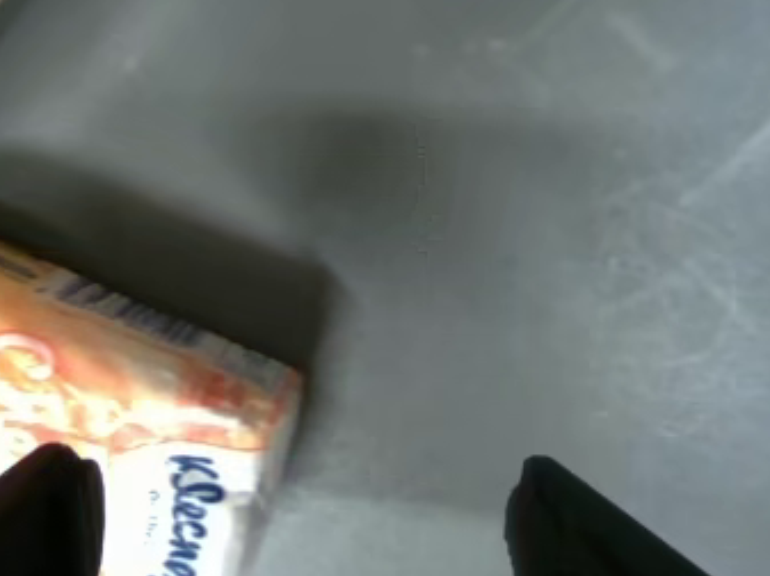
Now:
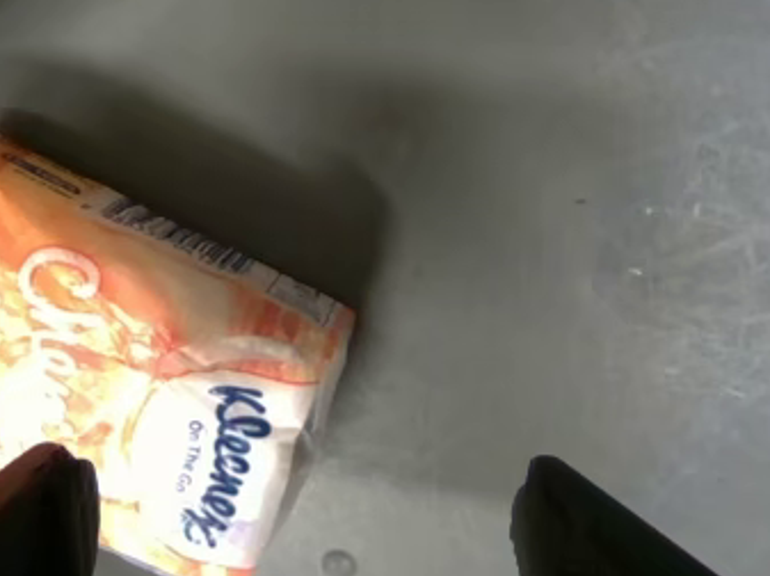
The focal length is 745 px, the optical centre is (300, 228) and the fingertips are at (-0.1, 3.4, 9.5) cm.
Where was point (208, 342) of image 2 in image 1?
[160, 415]
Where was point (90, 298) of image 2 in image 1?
[46, 379]
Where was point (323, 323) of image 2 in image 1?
[269, 390]
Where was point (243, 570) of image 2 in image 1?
out of view
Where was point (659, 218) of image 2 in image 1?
[579, 272]
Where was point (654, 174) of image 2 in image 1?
[570, 233]
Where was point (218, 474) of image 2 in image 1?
[177, 540]
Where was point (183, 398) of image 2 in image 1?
[140, 469]
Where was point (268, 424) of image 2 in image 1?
[222, 489]
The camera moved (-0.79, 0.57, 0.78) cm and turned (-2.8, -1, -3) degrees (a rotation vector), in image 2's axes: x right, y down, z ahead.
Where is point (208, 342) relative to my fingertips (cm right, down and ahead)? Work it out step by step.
Match in image 1: (160, 415)
Lens distortion: small
With the camera's turn undone = (160, 415) rotated by (2.8, 1, 3) degrees = (166, 369)
Disparity in x = 166 − 208 = -42 px
Pixels from centre = 166 − 300 = -134 px
Depth = (focal length × move right − pixels from centre × move ahead) / disparity = (745 × (-0.79) − (-134) × 0.78) / (-42) = (-588.55 − (-104.52)) / (-42) = -484.03 / (-42) = 11.5 cm
Right of the camera = (x − centre x) × depth / focal length = (208 − 300) × 11.5 / 745 = -1.4 cm
Down from the camera = (y − centre y) × depth / focal length = (342 − 228) × 11.5 / 745 = 1.8 cm
From the fingertips = (right, down, depth) − fingertips = (-1.4, 1.8, 11.5) − (-0.1, 3.4, 9.5) = (-1.3, -1.6, 2.0) cm
Between the fingers? no
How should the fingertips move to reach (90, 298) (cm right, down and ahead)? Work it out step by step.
Match in image 1: (46, 379)
Lens distortion: small
With the camera's turn undone = (46, 379) rotated by (2.8, 1, 3) degrees = (56, 328)
Disparity in x = 56 − 90 = -34 px
Pixels from centre = 56 − 300 = -244 px
Depth = (focal length × move right − pixels from centre × move ahead) / disparity = (745 × (-0.79) − (-244) × 0.78) / (-34) = (-588.55 − (-190.32)) / (-34) = -398.23 / (-34) = 11.7 cm
Right of the camera = (x − centre x) × depth / focal length = (90 − 300) × 11.7 / 745 = -3.3 cm
Down from the camera = (y − centre y) × depth / focal length = (298 − 228) × 11.7 / 745 = 1.1 cm
From the fingertips = (right, down, depth) − fingertips = (-3.3, 1.1, 11.7) − (-0.1, 3.4, 9.5) = (-3.2, -2.3, 2.2) cm
Between the fingers? no
